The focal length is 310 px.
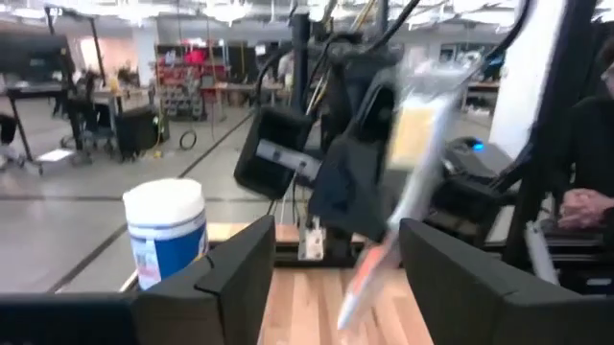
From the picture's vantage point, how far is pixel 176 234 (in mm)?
472

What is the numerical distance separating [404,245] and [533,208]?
0.698 m

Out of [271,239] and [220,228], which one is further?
[220,228]

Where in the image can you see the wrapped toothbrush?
(403, 182)

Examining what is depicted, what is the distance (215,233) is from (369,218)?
712 millimetres

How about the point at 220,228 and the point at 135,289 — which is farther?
the point at 220,228

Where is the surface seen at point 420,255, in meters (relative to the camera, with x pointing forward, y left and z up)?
(0.090, -0.032, -0.023)

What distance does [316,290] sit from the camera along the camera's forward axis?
621 mm

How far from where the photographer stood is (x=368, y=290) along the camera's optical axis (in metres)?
0.168

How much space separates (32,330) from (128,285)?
0.680m

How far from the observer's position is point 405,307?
0.577m

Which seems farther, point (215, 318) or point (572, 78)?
point (572, 78)

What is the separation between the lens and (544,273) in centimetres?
63.5

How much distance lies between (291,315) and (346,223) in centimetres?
42.9

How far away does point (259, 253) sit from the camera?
0.276ft

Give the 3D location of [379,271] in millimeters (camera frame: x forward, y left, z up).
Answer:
(164, -37, -50)

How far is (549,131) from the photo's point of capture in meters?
0.571

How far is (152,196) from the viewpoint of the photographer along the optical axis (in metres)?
0.468
